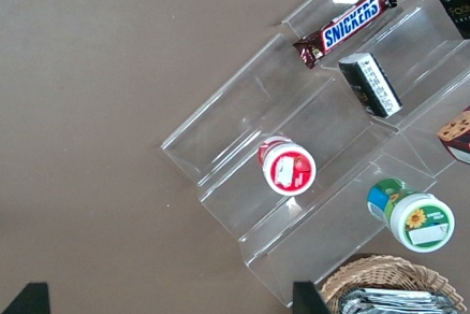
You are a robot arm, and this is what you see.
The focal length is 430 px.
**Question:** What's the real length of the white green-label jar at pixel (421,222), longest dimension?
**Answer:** Estimated 8.1 centimetres.

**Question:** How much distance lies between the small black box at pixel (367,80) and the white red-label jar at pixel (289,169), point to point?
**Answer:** Roughly 12.2 centimetres in a straight line.

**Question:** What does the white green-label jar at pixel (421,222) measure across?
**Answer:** 4.7 centimetres or so.

